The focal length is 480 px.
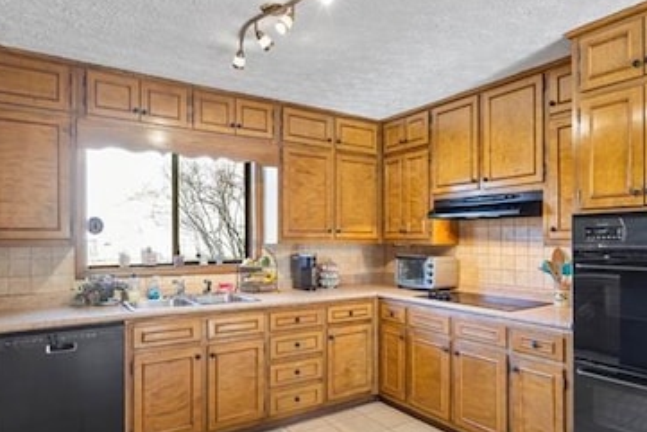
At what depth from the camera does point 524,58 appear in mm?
2832

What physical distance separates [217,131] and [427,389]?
7.62ft

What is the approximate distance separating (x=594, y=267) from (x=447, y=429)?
1.52m

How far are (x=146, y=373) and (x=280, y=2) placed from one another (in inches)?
84.4

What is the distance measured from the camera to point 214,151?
342 centimetres

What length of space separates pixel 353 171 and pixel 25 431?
2.84m

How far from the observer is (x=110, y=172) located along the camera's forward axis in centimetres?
339

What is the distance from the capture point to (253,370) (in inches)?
126

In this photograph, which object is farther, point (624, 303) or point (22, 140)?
point (22, 140)

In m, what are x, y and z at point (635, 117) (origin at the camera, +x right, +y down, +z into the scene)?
(1.43, -0.45, 2.18)

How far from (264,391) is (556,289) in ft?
6.75

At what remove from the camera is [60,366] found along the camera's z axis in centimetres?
255

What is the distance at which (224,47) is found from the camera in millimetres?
2679

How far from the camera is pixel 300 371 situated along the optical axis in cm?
338

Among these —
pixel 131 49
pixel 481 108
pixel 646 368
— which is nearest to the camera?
pixel 646 368

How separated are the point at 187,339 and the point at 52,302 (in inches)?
35.3

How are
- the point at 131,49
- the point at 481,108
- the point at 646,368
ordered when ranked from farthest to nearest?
the point at 481,108
the point at 131,49
the point at 646,368

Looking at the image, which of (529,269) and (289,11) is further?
(529,269)

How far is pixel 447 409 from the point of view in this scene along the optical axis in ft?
10.3

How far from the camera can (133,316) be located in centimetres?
278

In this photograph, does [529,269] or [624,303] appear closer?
[624,303]

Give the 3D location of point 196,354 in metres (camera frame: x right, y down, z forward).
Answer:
(-0.78, 0.85, 2.98)

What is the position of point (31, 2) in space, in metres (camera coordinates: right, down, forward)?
(-1.30, -0.95, 2.20)
